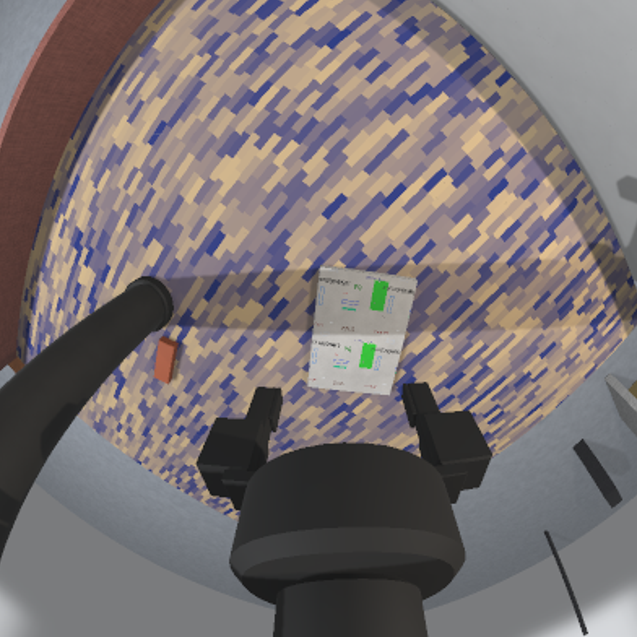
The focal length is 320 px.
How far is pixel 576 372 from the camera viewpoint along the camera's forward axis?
0.469 meters

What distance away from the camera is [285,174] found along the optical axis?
15.03 inches

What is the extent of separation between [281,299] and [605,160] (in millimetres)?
585

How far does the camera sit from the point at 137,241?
0.430 metres

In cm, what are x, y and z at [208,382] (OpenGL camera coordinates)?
(-19.2, -11.1, -52.6)

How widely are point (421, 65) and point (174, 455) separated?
843 mm

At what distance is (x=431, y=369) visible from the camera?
1.586 feet

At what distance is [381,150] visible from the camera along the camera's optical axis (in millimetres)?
359

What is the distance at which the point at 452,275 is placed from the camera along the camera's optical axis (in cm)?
41.9

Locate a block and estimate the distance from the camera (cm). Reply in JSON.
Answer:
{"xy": [164, 359], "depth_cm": 49.4}

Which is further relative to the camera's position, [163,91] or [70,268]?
[70,268]

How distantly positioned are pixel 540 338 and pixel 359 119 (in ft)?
1.460

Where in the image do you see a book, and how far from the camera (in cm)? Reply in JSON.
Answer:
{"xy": [358, 329], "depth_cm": 45.1}

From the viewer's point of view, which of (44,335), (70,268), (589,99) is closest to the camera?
(589,99)

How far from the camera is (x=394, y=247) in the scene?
411 mm

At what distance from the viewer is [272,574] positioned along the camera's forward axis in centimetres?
6.5

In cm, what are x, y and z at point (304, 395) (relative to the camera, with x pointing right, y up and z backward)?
(-2.4, -12.9, -52.0)

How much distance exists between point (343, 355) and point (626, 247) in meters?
0.642

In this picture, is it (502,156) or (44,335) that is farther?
(44,335)
